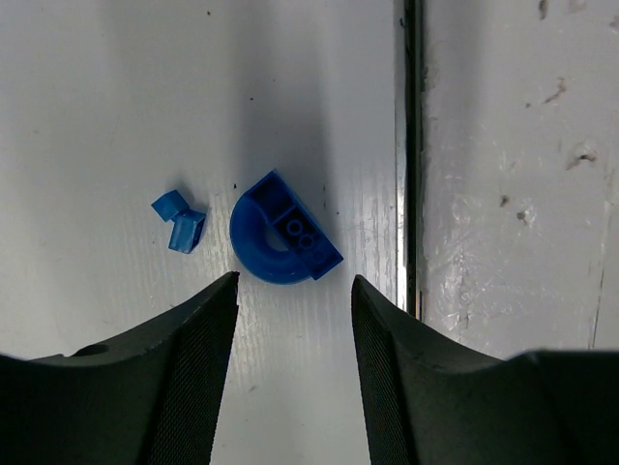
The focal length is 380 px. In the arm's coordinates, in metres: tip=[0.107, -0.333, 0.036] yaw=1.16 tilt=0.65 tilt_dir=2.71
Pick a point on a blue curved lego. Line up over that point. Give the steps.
Blue curved lego: at (280, 242)
Spot straight below the gripper: (294, 267)
Offset right in the picture ≈ -0.006 m
Offset up in the picture ≈ 0.011 m
Picture right, in the arm's axes = (cos(yaw), sin(yaw)) = (cos(1.16), sin(1.16)) = (0.399, 0.917)
Picture up, in the arm's axes = (-sin(yaw), cos(yaw)) = (-0.917, 0.399)
Move = offset right · picture right + offset up · picture up = -0.006 · (0.399, 0.917) + 0.011 · (-0.917, 0.399) = (-0.012, -0.001) m
New position = tip + move = (0.107, -0.333) + (-0.012, -0.001) = (0.095, -0.334) m
Distance to move = √((-0.012)² + (-0.001)²) = 0.012 m
Lined up to begin with (within 0.02 m)? 0.012 < 0.02, so yes
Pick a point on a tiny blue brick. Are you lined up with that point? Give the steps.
Tiny blue brick: at (179, 222)
Spot straight below the gripper: (294, 267)
Offset right in the picture ≈ -0.049 m
Offset up in the picture ≈ 0.019 m
Picture right, in the arm's axes = (cos(yaw), sin(yaw)) = (cos(1.16), sin(1.16)) = (0.399, 0.917)
Picture up, in the arm's axes = (-sin(yaw), cos(yaw)) = (-0.917, 0.399)
Move = offset right · picture right + offset up · picture up = -0.049 · (0.399, 0.917) + 0.019 · (-0.917, 0.399) = (-0.037, -0.037) m
New position = tip + move = (0.107, -0.333) + (-0.037, -0.037) = (0.070, -0.370) m
Distance to move = √((-0.037)² + (-0.037)²) = 0.052 m
Lined up (within 0.02 m)? 0.052 ≥ 0.02, so no
